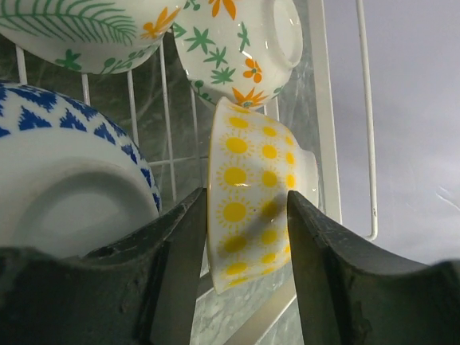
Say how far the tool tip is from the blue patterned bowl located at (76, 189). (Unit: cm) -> About 8.1 cm
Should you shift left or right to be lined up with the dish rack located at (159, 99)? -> Left
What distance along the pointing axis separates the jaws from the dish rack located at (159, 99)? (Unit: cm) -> About 11.3 cm
